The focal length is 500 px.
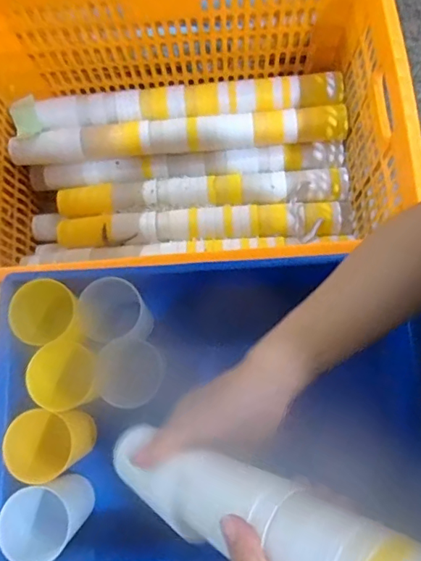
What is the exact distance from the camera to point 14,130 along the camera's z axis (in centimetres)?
92.8

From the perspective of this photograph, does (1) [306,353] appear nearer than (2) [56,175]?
Yes

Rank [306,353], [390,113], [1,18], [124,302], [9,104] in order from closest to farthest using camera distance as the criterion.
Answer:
[306,353]
[124,302]
[390,113]
[1,18]
[9,104]

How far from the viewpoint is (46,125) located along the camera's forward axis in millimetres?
902

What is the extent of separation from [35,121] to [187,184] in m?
0.298

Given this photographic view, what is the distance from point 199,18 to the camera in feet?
2.687

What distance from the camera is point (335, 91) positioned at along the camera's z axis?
86.5 centimetres

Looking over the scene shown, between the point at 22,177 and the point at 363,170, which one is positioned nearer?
the point at 363,170

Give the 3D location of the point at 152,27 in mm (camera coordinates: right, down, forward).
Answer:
(-99, -435, 836)

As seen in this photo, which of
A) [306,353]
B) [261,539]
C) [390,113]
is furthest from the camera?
[390,113]

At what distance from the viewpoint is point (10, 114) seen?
92.2 centimetres

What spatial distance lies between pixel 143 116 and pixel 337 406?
0.683m

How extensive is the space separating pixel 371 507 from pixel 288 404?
0.088 metres

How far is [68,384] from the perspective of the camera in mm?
481

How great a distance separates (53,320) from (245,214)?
484 mm

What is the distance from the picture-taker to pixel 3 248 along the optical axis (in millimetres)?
850

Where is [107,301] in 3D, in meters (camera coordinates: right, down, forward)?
(-0.100, 0.020, 0.489)

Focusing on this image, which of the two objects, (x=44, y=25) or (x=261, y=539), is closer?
(x=261, y=539)

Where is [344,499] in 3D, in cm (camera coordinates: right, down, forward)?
(9.5, 15.4, 36.0)

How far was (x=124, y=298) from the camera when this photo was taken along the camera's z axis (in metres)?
0.492

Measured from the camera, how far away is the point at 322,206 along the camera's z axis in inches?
34.79

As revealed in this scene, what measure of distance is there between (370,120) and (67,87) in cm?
57.8

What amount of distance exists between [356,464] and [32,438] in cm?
33.5
